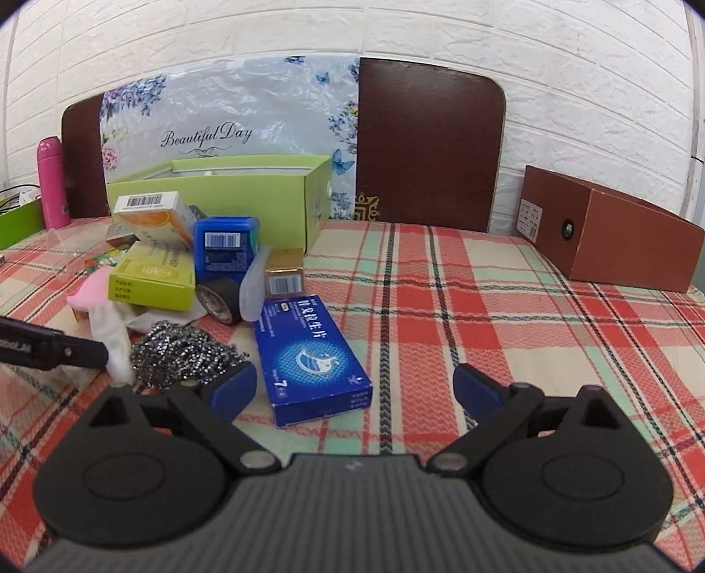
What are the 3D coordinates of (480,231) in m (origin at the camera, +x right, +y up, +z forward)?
(0.190, 0.084, 0.462)

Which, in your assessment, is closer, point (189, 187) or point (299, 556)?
point (299, 556)

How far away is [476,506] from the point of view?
0.141 feet

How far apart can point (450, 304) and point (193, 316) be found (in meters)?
0.213

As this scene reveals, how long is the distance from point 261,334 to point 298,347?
28 mm

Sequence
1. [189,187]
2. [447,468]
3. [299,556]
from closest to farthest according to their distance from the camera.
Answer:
[299,556], [447,468], [189,187]

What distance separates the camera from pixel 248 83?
39.0 centimetres

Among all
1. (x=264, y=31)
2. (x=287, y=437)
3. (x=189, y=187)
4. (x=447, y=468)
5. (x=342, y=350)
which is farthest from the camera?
(x=264, y=31)

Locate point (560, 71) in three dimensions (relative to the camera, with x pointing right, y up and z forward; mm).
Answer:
(321, 335, 348)

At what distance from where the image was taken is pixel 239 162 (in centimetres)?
43.9

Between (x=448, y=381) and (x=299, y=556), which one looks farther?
(x=448, y=381)

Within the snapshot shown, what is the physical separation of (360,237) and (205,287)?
21.3cm

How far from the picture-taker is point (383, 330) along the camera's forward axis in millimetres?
245

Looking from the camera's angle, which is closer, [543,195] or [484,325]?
[484,325]

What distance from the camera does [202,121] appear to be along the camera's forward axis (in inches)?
16.42

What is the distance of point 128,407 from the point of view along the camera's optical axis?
6.6 centimetres

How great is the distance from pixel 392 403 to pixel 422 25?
1.568 ft

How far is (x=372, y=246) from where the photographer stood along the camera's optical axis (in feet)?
1.221

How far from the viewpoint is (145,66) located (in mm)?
388

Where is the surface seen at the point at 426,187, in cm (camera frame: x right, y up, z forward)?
(10.4, 14.2, 44.3)

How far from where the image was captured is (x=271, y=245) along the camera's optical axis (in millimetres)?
304

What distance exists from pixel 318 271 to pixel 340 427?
0.597 ft

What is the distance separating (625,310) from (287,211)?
384 millimetres
